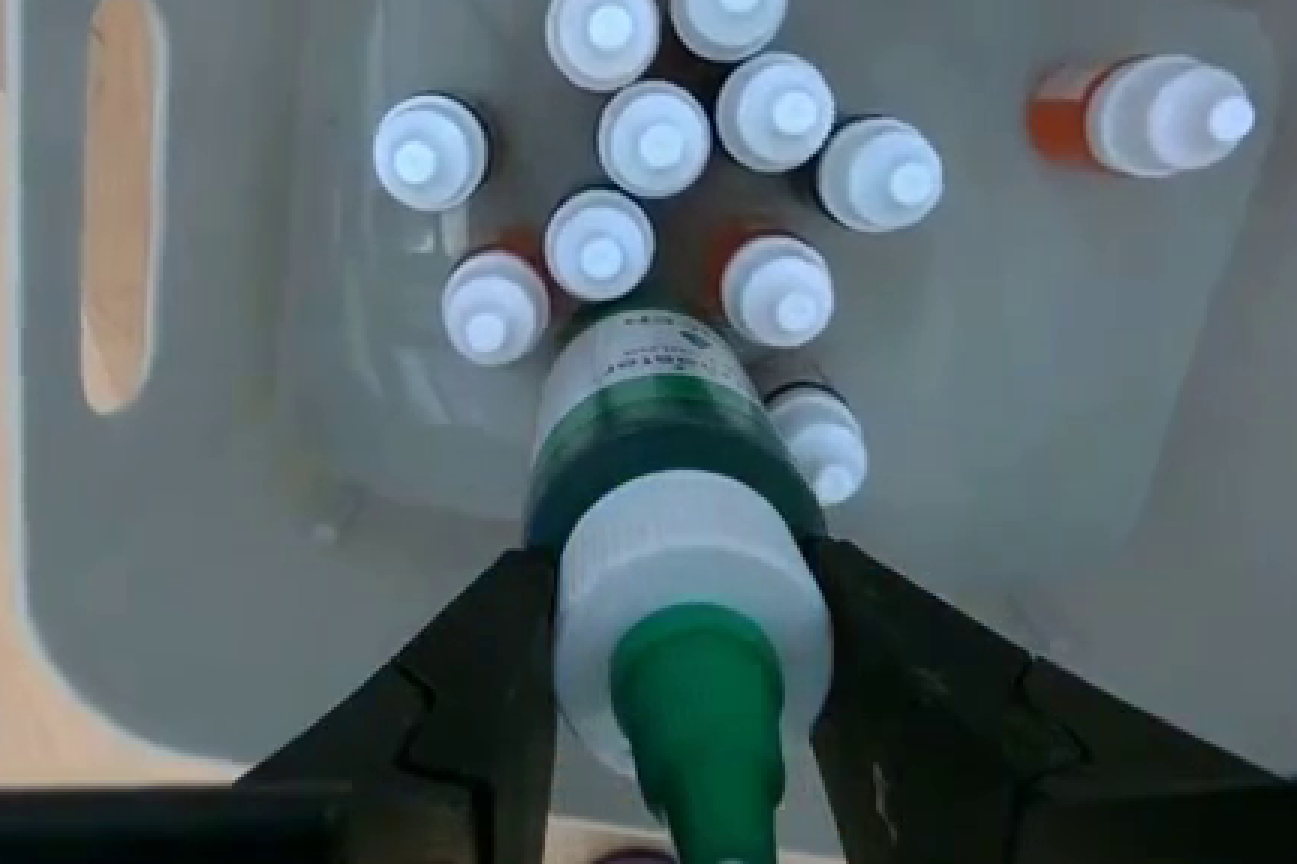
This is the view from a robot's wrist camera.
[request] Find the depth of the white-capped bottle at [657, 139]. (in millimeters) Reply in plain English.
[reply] The z-distance from the camera to the white-capped bottle at [657, 139] is 145 millimeters.
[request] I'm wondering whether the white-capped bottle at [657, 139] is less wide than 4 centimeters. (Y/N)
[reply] Y.
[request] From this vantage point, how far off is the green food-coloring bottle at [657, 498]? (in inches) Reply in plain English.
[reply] Seen from the camera, the green food-coloring bottle at [657, 498] lies at a depth of 3.8 inches.
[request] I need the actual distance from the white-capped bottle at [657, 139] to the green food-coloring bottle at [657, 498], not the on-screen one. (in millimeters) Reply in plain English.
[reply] Going straight from the white-capped bottle at [657, 139] to the green food-coloring bottle at [657, 498] covers 69 millimeters.
